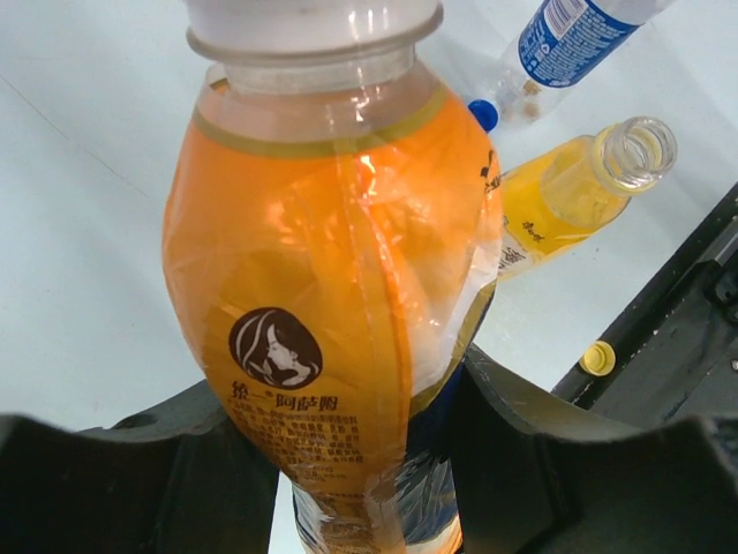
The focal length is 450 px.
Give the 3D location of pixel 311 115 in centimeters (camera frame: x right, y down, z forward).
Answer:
(-0.9, -2.4, 6.6)

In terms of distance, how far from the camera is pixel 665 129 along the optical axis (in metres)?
0.183

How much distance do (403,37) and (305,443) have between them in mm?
69

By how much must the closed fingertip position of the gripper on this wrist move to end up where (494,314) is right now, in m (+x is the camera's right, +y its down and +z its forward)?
(0.107, 0.012, 0.241)

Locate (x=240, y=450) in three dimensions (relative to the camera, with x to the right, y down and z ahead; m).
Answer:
(-0.024, 0.031, 0.082)

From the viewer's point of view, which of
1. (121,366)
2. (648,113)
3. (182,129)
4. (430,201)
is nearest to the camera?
(430,201)

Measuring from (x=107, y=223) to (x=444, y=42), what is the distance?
1.096 ft

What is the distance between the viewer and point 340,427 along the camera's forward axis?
0.256 feet

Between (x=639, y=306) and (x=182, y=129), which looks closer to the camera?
(x=182, y=129)

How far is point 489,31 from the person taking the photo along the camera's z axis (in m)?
0.427

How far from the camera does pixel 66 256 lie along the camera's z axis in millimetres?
343

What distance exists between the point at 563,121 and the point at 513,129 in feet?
0.173

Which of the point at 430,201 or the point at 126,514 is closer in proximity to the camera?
the point at 126,514

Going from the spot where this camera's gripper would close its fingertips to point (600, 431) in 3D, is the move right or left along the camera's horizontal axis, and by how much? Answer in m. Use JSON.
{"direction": "right", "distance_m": 0.036}

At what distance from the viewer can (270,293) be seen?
0.068 metres

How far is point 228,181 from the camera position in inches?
2.66

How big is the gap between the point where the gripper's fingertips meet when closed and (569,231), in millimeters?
133

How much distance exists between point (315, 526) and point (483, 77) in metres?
0.412

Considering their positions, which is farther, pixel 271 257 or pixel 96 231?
pixel 96 231

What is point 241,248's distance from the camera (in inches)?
2.64

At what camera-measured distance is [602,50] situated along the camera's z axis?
12.08 inches

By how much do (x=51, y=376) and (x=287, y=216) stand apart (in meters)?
0.357

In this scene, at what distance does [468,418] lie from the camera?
0.094 m

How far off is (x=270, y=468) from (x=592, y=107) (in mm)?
458

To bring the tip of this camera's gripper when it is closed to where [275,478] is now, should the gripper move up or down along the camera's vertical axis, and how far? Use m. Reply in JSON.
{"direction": "down", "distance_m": 0.029}

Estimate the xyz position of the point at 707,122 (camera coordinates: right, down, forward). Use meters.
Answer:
(0.340, -0.160, 0.453)

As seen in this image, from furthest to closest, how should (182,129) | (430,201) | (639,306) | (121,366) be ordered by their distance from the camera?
(639,306) → (182,129) → (121,366) → (430,201)
